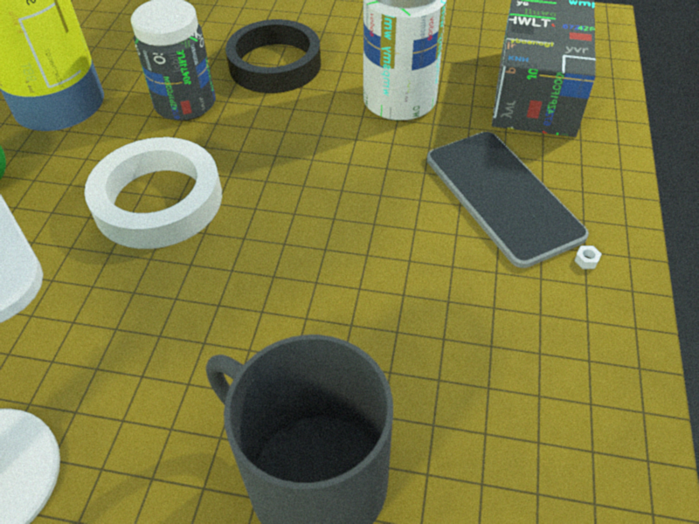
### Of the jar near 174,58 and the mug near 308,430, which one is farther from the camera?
the jar

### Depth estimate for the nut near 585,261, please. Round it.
about 52 cm

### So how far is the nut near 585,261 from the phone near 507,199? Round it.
about 8 cm

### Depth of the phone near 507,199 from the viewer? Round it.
about 56 cm

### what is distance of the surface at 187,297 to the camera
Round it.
about 51 cm

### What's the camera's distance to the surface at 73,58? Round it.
about 61 cm

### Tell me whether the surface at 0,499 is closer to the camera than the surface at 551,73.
yes

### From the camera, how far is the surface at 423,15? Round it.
about 55 cm

